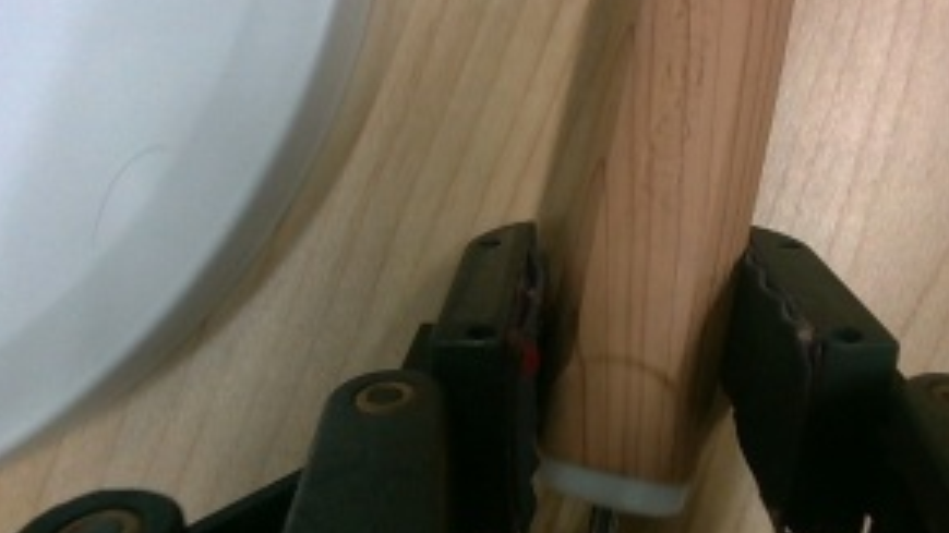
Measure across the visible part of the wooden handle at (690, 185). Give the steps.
Physical size ~ 2.0 cm
Edge pixels: (596, 166), (753, 198)
Apparent size = sqrt((753 - 596)**2 + (198 - 166)**2) = 160 px
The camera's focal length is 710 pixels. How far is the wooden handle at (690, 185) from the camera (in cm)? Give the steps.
Depth = focal length * physical size / apparent size = 710 * 2.0 / 160 = 8.9 cm
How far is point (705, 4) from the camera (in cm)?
8.5
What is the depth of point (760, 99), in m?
0.088
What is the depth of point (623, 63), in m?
0.088
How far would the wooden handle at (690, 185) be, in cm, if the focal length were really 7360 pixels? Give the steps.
Depth = focal length * physical size / apparent size = 7360 * 2.0 / 160 = 92.0 cm
